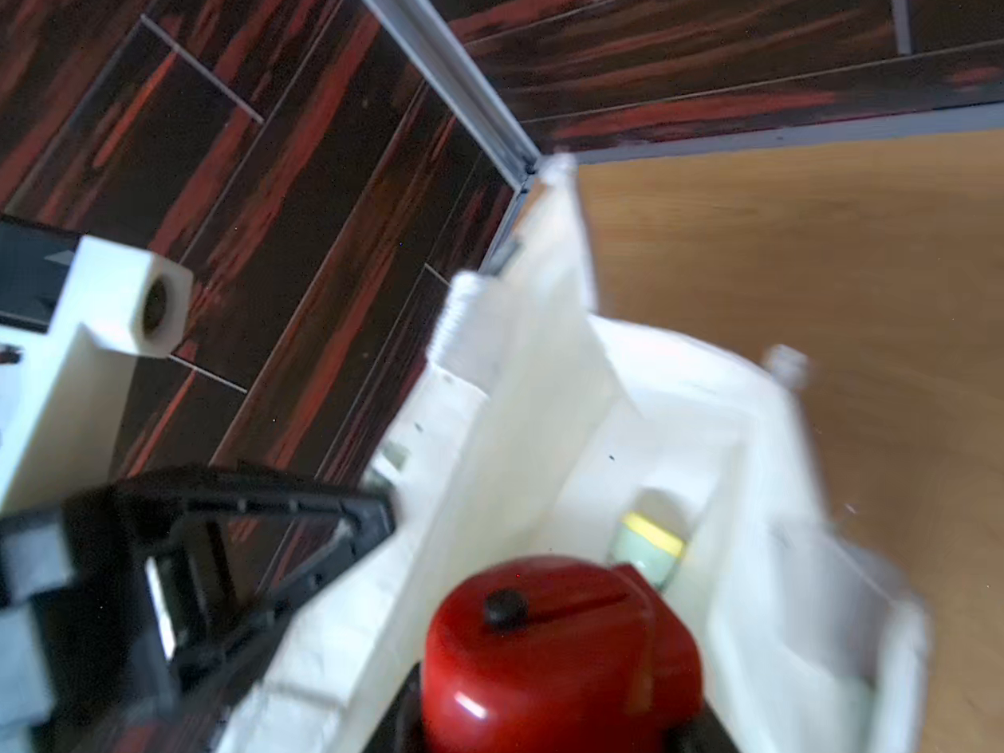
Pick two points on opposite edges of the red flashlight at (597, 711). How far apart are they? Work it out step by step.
Actual size ≈ 3.9 cm
Endpoints: (422, 711), (698, 711)
Size in pixels = 698 − 422 = 276 px
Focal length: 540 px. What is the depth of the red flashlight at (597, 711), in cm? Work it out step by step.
Distance from the camera = focal length × actual size ÷ size in pixels = 540 × 3.9 ÷ 276 = 7.6 cm
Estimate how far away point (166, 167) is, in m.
0.47
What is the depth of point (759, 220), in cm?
46.9
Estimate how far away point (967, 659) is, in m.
0.28
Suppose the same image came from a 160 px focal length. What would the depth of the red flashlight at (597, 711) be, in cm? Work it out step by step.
Distance from the camera = focal length × actual size ÷ size in pixels = 160 × 3.9 ÷ 276 = 2.3 cm
